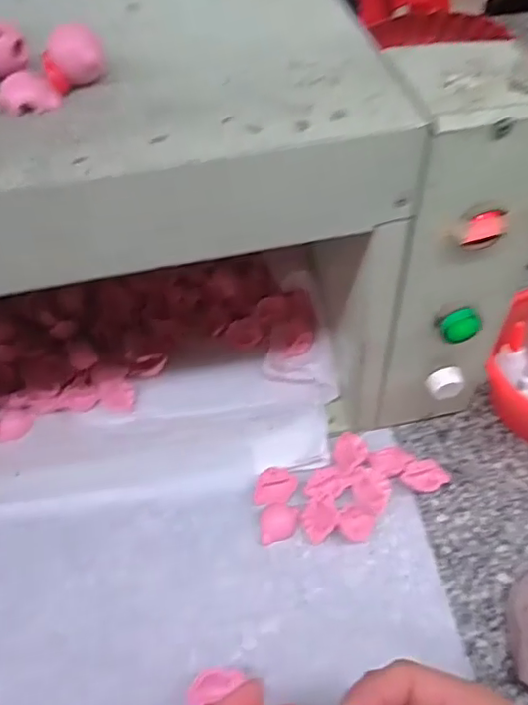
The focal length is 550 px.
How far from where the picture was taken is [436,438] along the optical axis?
1.588 feet

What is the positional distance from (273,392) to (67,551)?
0.686 feet

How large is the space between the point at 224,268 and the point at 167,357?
11.3cm

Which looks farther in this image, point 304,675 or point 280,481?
point 280,481

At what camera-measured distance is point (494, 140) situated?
276 millimetres

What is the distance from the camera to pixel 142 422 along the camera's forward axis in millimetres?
477

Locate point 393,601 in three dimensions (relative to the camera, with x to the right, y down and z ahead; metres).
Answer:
(0.093, 0.180, 0.402)

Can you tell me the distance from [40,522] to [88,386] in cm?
12.0

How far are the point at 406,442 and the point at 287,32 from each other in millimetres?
330

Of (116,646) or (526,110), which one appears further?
(116,646)

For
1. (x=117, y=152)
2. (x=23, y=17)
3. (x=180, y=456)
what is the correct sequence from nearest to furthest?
(x=117, y=152) → (x=23, y=17) → (x=180, y=456)

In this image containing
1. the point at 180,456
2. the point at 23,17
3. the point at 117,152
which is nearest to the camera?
the point at 117,152

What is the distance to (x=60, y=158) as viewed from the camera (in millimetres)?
263

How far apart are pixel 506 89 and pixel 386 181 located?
79mm

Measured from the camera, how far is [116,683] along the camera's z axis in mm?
382

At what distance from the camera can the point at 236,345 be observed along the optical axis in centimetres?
52.2

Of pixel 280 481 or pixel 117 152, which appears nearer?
pixel 117 152

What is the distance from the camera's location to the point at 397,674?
0.809 ft

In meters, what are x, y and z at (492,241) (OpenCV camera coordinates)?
(0.134, -0.065, 0.324)

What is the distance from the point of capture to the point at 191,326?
54.1 cm

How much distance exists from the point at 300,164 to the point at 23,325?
347 mm

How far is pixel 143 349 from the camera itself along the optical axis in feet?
1.699

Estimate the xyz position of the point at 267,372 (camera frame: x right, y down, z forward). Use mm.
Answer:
(3, 18, 496)
